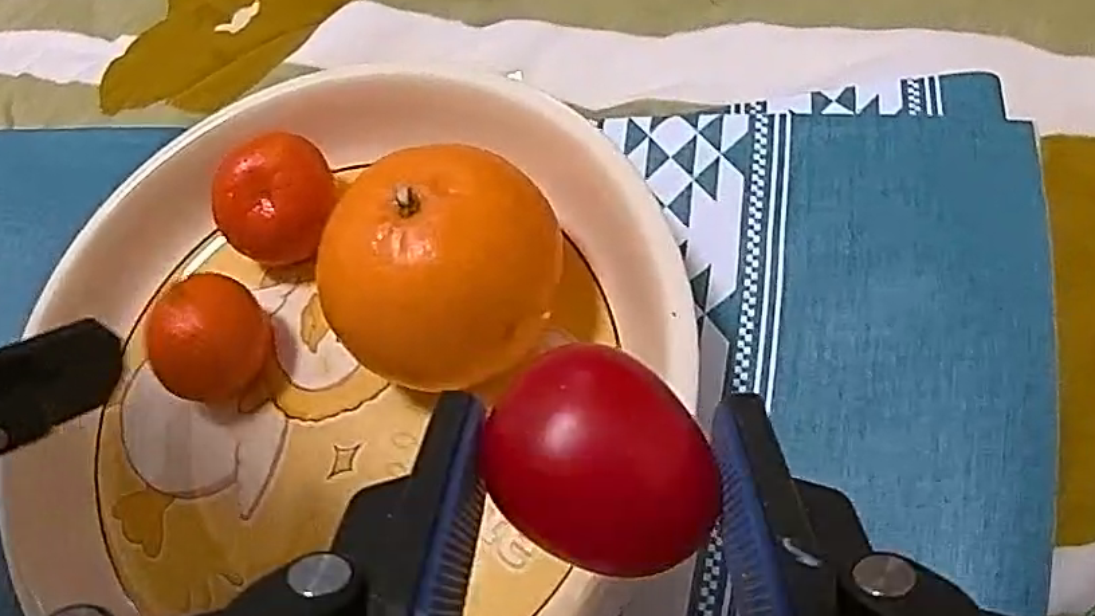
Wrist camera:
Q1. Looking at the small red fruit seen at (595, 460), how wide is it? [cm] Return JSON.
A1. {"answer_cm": 3.4}

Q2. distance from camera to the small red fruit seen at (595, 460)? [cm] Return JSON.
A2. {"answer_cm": 10.3}

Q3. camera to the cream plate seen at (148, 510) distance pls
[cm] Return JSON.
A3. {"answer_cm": 19.9}

